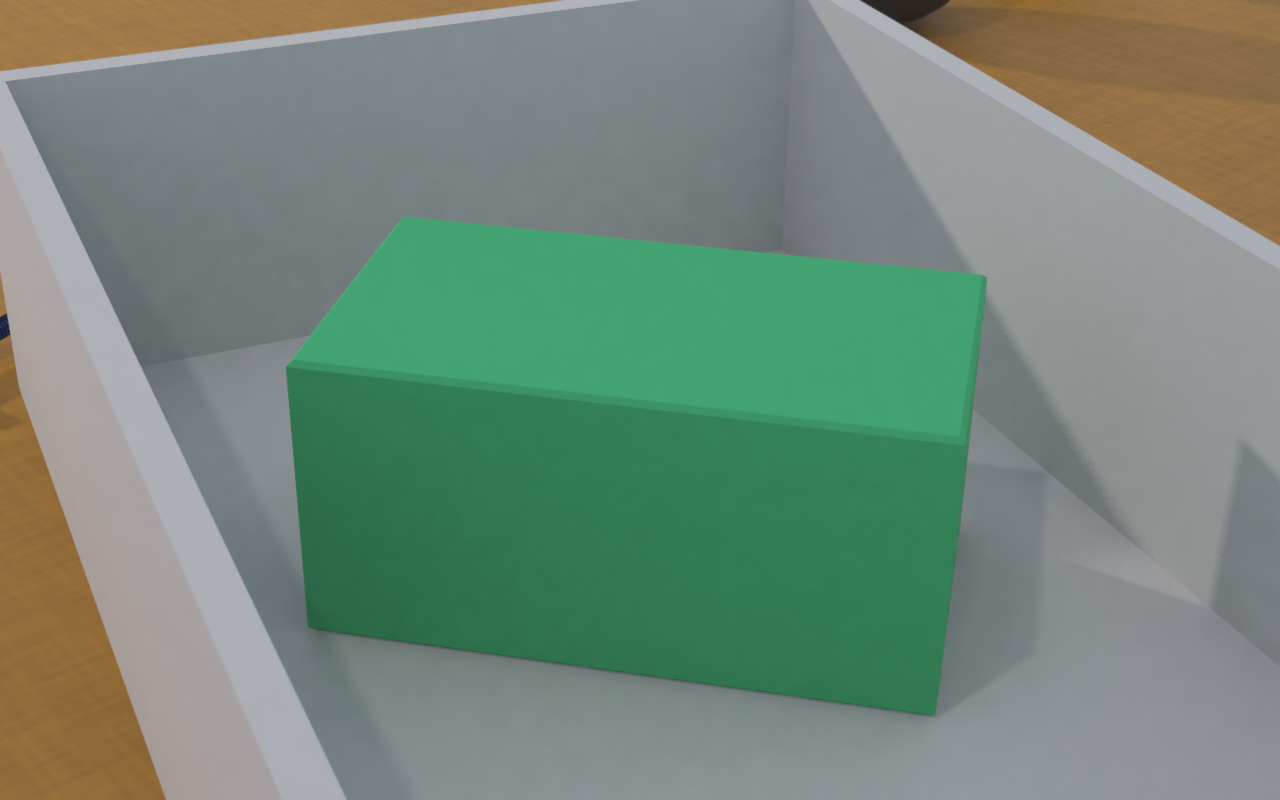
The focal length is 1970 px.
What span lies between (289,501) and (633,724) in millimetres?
100

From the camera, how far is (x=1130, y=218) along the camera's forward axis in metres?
0.376

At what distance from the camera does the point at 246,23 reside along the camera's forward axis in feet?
2.220

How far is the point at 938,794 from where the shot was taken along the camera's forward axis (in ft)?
1.077

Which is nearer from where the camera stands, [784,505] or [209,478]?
[784,505]

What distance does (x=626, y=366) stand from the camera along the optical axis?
0.338 metres

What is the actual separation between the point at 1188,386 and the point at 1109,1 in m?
0.375

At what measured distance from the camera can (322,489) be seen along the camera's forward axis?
1.146ft

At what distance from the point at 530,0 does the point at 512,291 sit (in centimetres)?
36.1

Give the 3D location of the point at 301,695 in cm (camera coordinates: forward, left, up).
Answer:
(34.9, 6.0, -5.2)

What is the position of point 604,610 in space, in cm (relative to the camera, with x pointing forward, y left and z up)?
(34.9, 0.6, -3.7)

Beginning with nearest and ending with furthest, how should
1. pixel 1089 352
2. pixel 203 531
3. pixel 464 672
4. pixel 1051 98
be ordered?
pixel 203 531
pixel 464 672
pixel 1089 352
pixel 1051 98

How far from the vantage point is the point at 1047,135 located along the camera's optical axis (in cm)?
39.6

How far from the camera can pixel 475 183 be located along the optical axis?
18.46 inches

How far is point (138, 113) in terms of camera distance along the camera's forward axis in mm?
427

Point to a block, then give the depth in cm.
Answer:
(641,458), 33.2 cm

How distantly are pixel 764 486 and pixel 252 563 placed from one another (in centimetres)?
11.3

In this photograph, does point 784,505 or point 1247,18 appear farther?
point 1247,18
